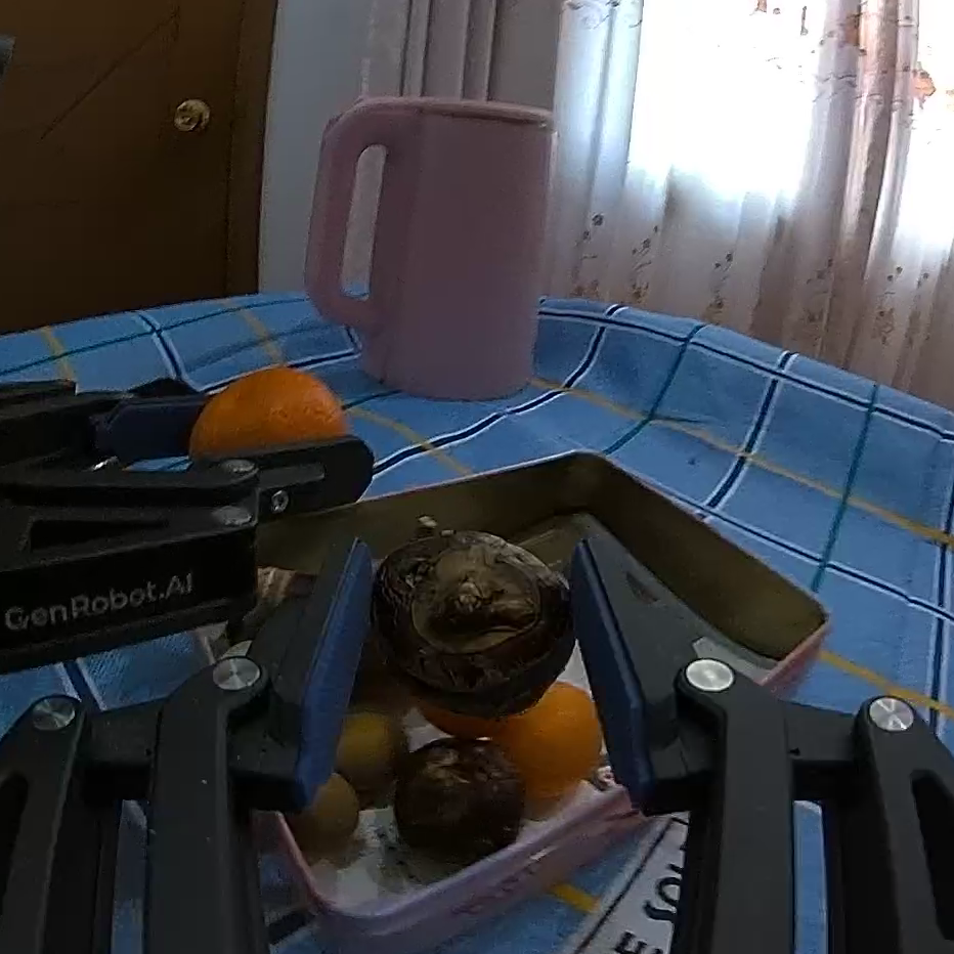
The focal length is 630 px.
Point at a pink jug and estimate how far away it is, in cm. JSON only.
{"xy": [444, 321], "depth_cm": 44.2}
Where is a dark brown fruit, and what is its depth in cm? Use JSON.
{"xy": [461, 797], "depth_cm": 13.6}
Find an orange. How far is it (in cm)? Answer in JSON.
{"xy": [279, 404], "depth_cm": 16.4}
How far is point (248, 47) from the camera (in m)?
0.918
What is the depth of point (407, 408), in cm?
42.7
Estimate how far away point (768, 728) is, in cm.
6.1
